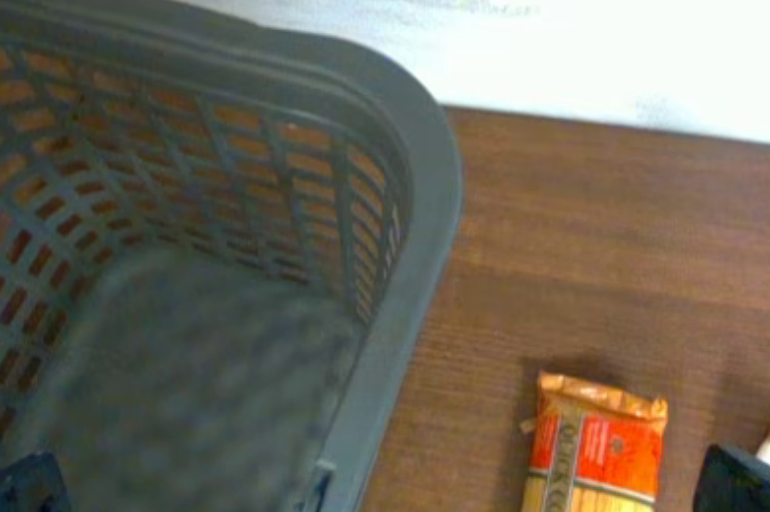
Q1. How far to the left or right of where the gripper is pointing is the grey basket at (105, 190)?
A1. Left by 19.5 centimetres.

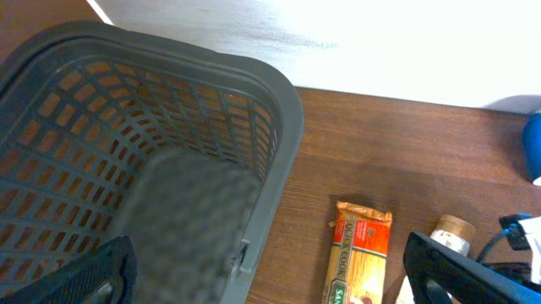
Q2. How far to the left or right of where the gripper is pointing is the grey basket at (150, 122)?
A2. Left by 19.4 centimetres.

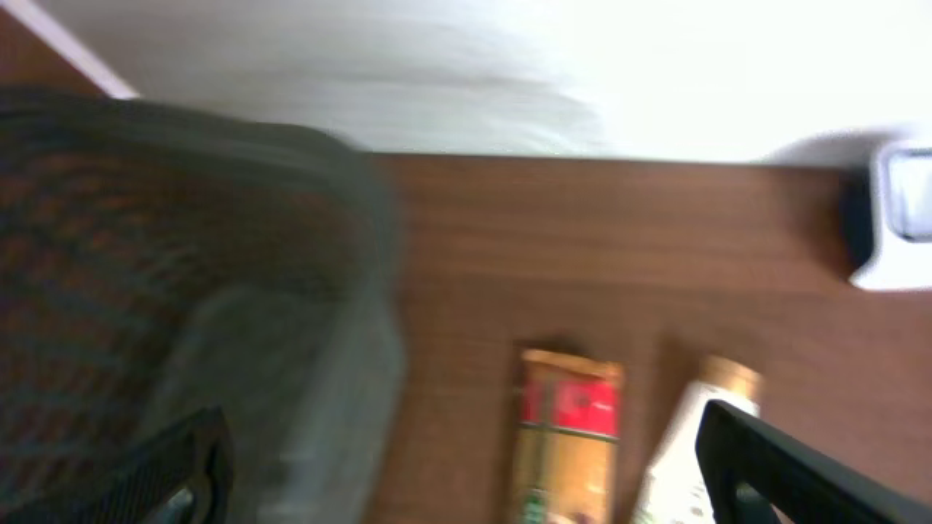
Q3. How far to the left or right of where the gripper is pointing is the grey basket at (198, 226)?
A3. Left by 21.8 centimetres.

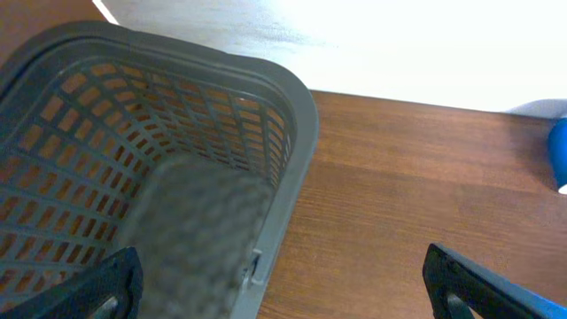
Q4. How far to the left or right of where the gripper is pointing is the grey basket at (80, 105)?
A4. Left by 21.9 centimetres.

